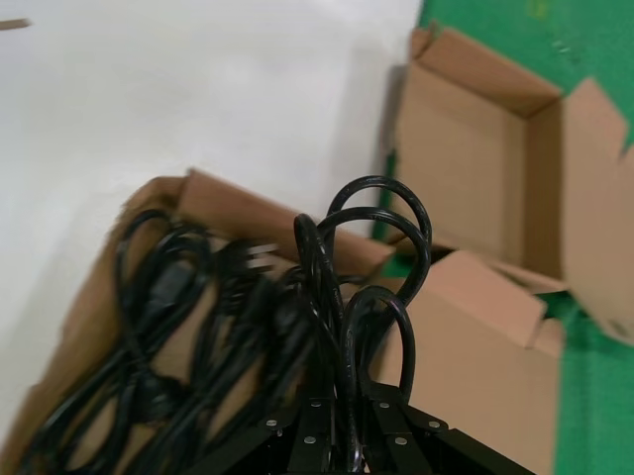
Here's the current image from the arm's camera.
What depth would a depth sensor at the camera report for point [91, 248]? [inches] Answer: roughly 11.9 inches
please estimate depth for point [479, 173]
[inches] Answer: roughly 17.8 inches
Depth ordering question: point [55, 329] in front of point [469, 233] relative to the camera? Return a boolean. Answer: true
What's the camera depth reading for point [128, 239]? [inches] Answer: roughly 10.8 inches
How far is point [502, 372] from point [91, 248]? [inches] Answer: roughly 15.4 inches
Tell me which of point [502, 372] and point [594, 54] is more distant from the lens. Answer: point [594, 54]
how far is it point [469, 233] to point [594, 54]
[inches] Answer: roughly 16.7 inches
